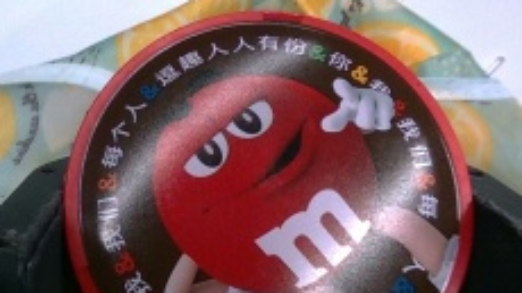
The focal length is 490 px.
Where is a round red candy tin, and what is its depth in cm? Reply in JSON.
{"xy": [268, 196], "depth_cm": 7.7}
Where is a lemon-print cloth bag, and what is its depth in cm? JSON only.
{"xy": [1, 123], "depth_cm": 17.6}
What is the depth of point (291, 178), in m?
0.08
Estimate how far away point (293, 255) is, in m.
0.07
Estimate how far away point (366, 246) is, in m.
0.07
